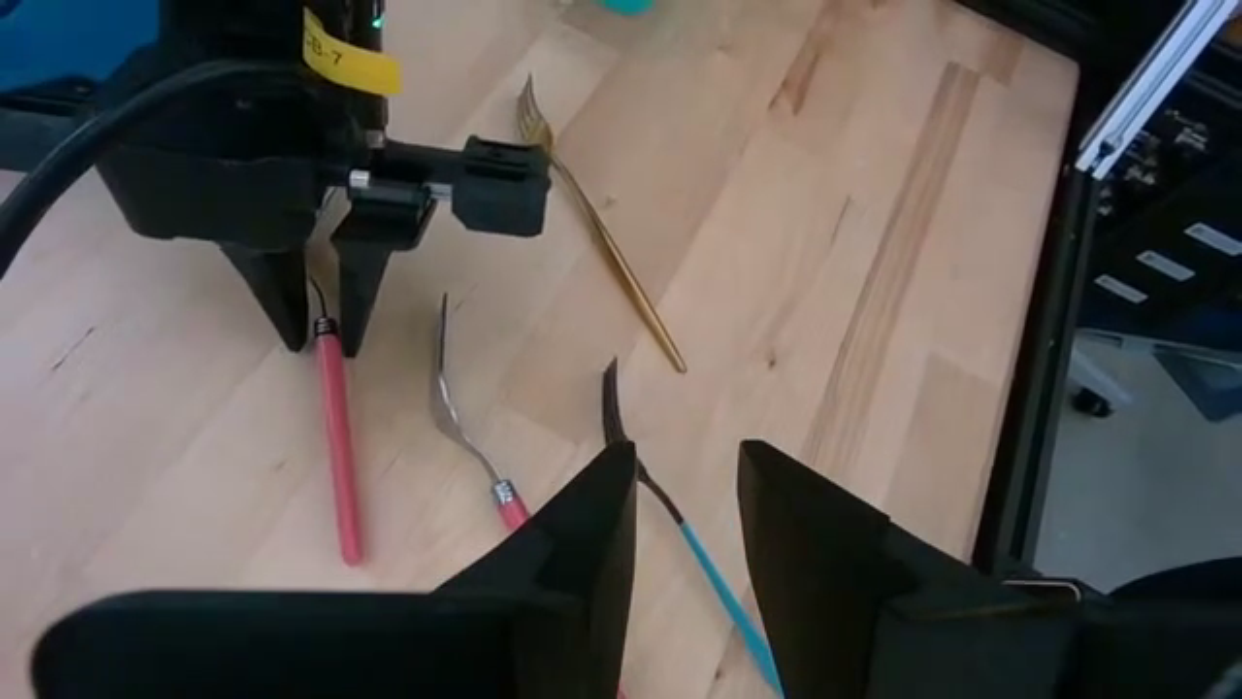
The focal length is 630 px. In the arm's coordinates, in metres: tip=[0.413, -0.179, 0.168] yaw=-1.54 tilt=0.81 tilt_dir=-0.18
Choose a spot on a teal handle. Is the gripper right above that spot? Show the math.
Teal handle: at (701, 552)
Spot straight below the gripper: (565, 572)
Error right in the picture ≈ 0.057 m
Error up in the picture ≈ 0.008 m
Picture right, in the arm's axes = (cos(yaw), sin(yaw)) = (cos(-1.54), sin(-1.54)) = (0.031, -1.000)
Picture up, in the arm's axes = (-sin(yaw), cos(yaw)) = (1.000, 0.031)
Move = error right × picture right + error up × picture up = 0.057 × (0.031, -1.000) + 0.008 × (1.000, 0.031) = (0.010, -0.057) m
Goal = tip + move = (0.413, -0.179) + (0.010, -0.057) = (0.423, -0.236) m
Distance to move = √(0.010² + (-0.057)²) = 0.058 m
Lined up (within 0.02 m)? 0.058 ≥ 0.02, so no
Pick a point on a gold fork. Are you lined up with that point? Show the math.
Gold fork: at (532, 125)
Spot straight below the gripper: (565, 572)
Error right in the picture ≈ -0.029 m
Error up in the picture ≈ 0.228 m
Picture right, in the arm's axes = (cos(yaw), sin(yaw)) = (cos(-1.54), sin(-1.54)) = (0.031, -1.000)
Picture up, in the arm's axes = (-sin(yaw), cos(yaw)) = (1.000, 0.031)
Move = error right × picture right + error up × picture up = -0.029 × (0.031, -1.000) + 0.228 × (1.000, 0.031) = (0.227, 0.036) m
Goal = tip + move = (0.413, -0.179) + (0.227, 0.036) = (0.640, -0.143) m
Distance to move = √(0.227² + 0.036²) = 0.230 m
Lined up (within 0.02 m)? 0.230 ≥ 0.02, so no
